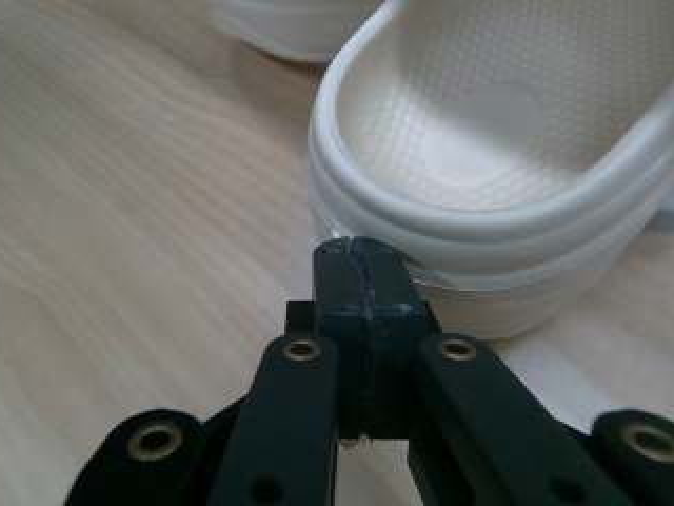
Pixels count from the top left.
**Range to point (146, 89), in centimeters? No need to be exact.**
21

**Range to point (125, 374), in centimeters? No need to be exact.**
15

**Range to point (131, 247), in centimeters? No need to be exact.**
17

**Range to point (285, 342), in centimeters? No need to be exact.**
7

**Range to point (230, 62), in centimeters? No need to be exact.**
22

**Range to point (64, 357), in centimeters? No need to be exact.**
15

